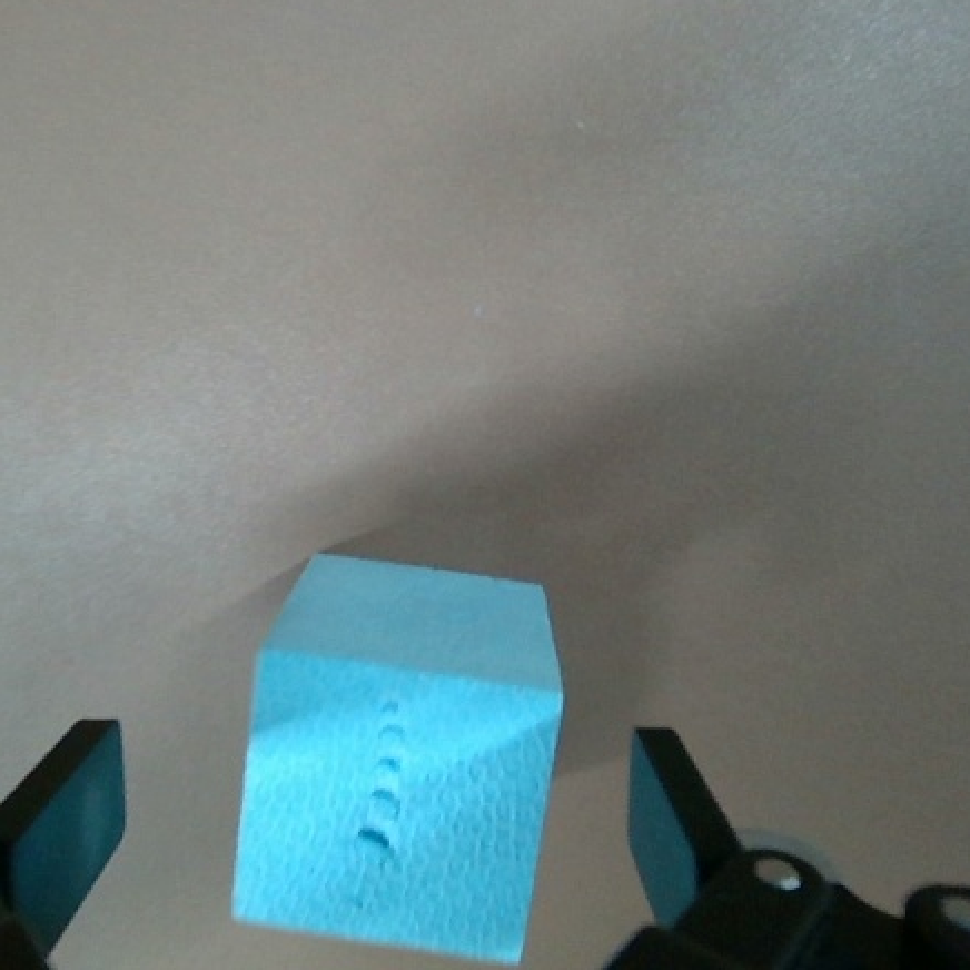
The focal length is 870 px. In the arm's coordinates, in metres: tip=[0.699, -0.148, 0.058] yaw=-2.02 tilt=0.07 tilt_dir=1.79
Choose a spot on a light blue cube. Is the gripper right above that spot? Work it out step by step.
Light blue cube: at (408, 704)
Spot straight below the gripper: (379, 765)
Offset right in the image: about 0.006 m
Offset up in the image: about 0.013 m
Image right, in the arm's axes = (cos(yaw), sin(yaw)) = (cos(-2.02), sin(-2.02)) = (-0.434, -0.901)
Image up, in the arm's axes = (-sin(yaw), cos(yaw)) = (0.901, -0.434)
Move = offset right * image right + offset up * image up = 0.006 * (-0.434, -0.901) + 0.013 * (0.901, -0.434) = (0.009, -0.011) m
Target = tip + move = (0.699, -0.148) + (0.009, -0.011) = (0.708, -0.159) m
Length of the move = sqrt(0.009^2 + (-0.011)^2) = 0.014 m
Lined up (within 0.02 m)? 0.014 < 0.02, so yes
